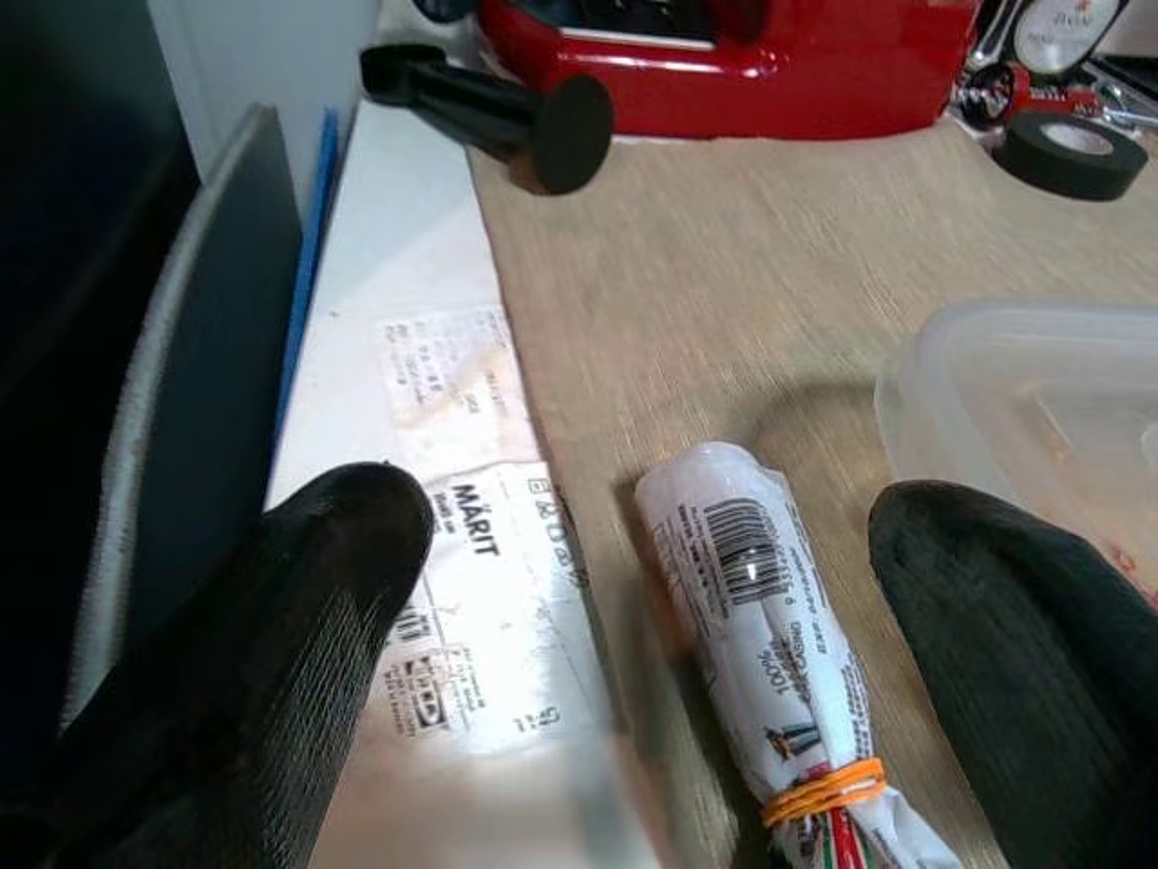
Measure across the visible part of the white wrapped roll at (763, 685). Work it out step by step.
True size ≈ 3.1 cm
Endpoints: (715, 708), (850, 646)
Apparent size = √((850 − 715)² + (708 − 646)²) = 149 px
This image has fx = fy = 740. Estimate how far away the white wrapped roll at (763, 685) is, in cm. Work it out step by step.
Distance from the camera = focal length × true size ÷ apparent size = 740 × 3.1 ÷ 149 = 15.4 cm
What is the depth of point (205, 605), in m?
0.066
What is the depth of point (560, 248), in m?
0.310
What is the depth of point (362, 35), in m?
0.551
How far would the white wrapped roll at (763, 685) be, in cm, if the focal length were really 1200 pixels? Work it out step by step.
Distance from the camera = focal length × true size ÷ apparent size = 1200 × 3.1 ÷ 149 = 25.0 cm
